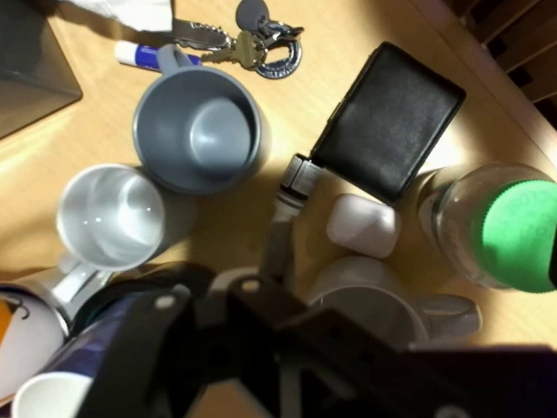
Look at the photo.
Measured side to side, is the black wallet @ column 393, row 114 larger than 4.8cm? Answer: Yes
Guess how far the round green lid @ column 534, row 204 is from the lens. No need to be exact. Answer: 20cm
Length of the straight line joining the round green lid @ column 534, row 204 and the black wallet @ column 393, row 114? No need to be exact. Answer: 20cm
